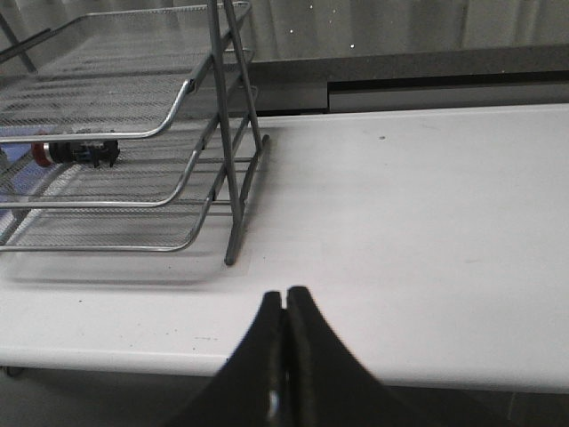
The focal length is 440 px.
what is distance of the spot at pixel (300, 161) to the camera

61.9 centimeters.

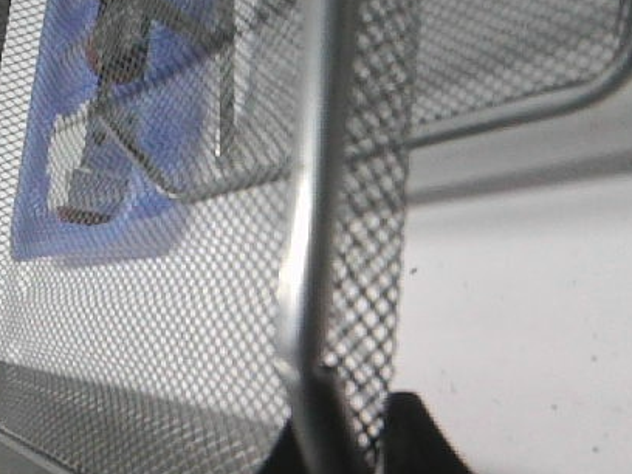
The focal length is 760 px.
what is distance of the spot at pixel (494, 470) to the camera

21.2 centimeters.

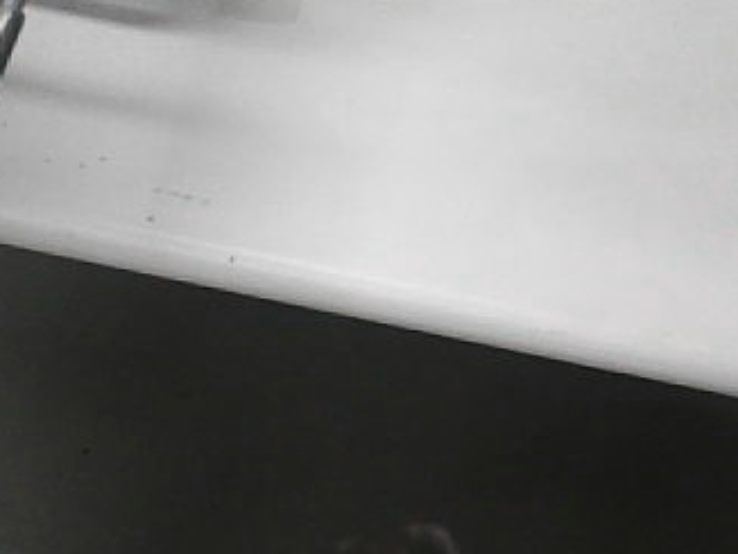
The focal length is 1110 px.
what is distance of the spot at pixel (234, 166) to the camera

39.0 centimeters.

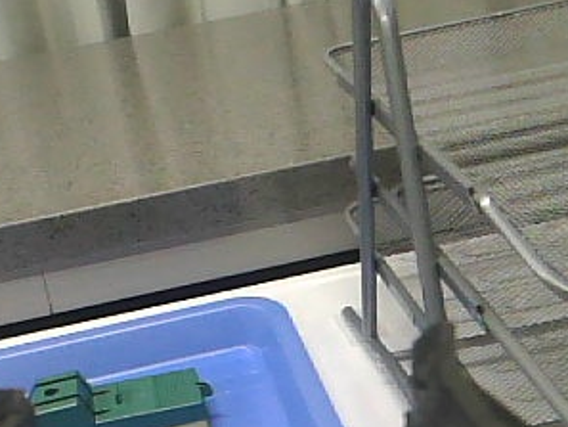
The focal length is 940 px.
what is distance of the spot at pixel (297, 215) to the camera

74.7 centimeters.

